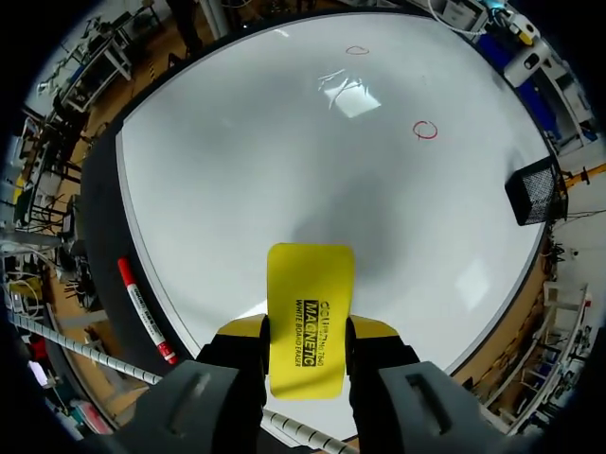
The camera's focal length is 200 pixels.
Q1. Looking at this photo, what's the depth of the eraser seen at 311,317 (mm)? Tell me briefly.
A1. The estimated depth of the eraser seen at 311,317 from the camera is 98 millimetres.

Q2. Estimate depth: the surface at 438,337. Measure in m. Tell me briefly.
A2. The surface at 438,337 lies at roughly 0.161 metres from the camera.

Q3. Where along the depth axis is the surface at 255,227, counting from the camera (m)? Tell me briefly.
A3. The surface at 255,227 has a depth from the camera of 0.173 metres.

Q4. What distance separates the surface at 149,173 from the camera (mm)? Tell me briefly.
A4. Along the camera's viewing axis, the surface at 149,173 is 181 millimetres out.

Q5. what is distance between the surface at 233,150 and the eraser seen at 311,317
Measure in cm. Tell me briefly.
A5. Between the surface at 233,150 and the eraser seen at 311,317, the distance is 17.0 centimetres.

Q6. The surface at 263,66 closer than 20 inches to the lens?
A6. Yep.

